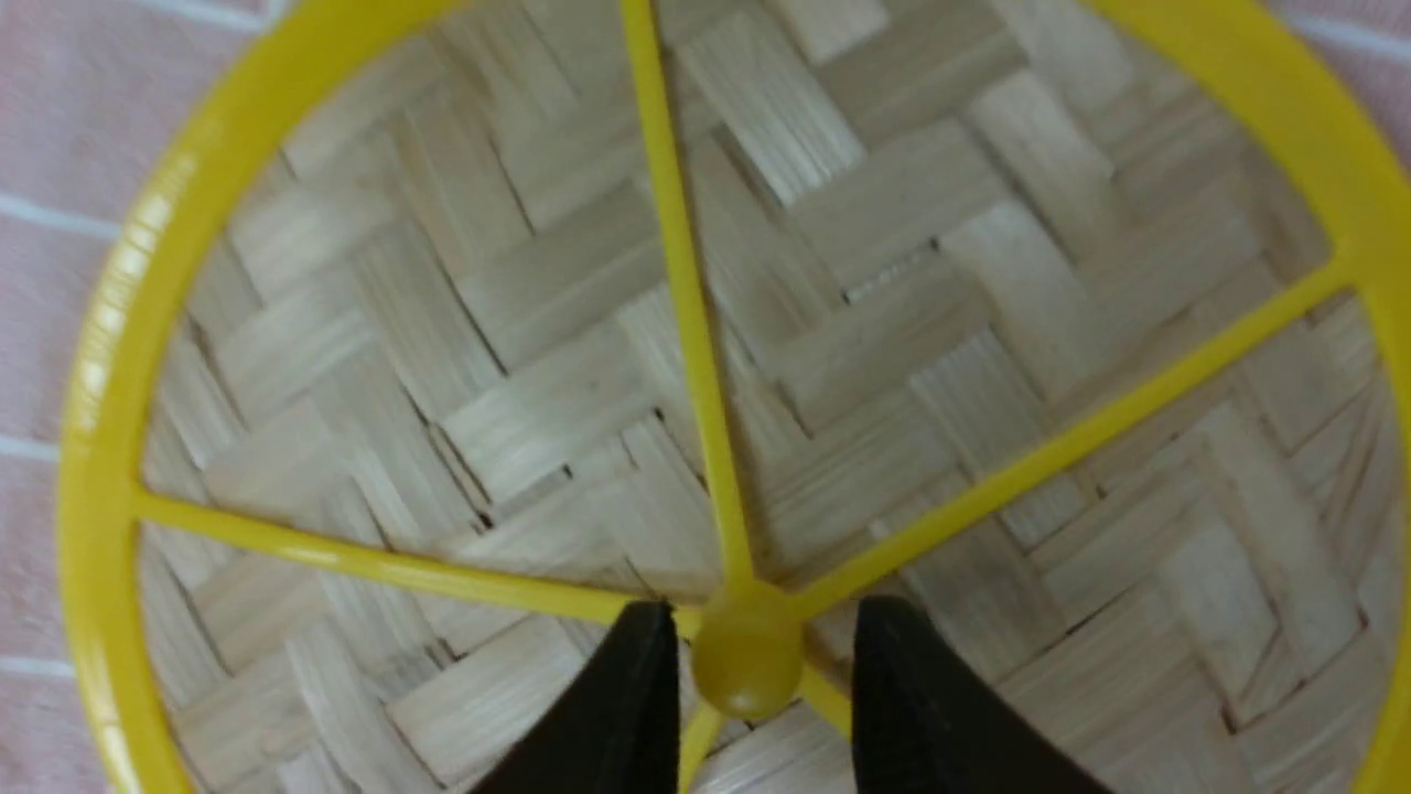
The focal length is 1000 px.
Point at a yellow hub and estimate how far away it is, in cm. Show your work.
Position in the image: (746, 652)
Opposite edges: (747, 586), (747, 719)
Span in the image = 719 - 586 = 133 px
Actual span ≈ 1.7 cm
Distance from the camera = focal length × actual span / span in the image = 1000 × 1.7 / 133 = 12.8 cm
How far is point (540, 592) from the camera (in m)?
0.14
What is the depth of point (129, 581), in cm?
15.8
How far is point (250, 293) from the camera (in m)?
0.15
